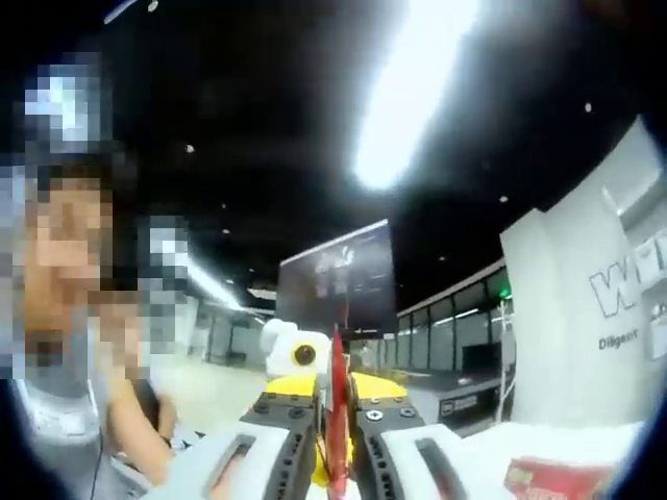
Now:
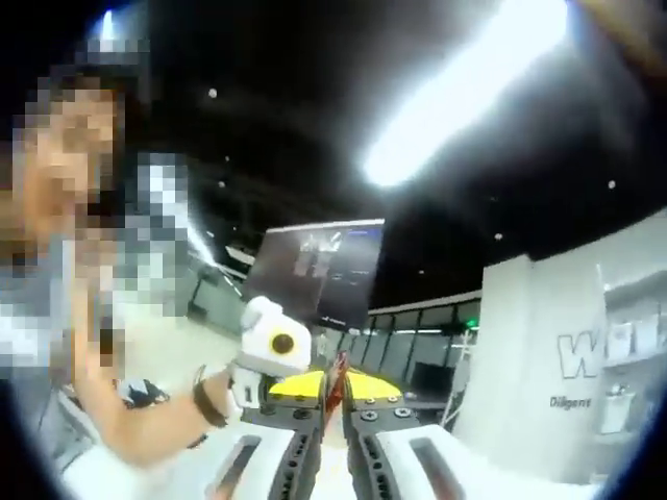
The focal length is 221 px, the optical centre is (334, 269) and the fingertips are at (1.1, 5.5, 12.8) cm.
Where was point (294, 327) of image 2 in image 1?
[312, 337]
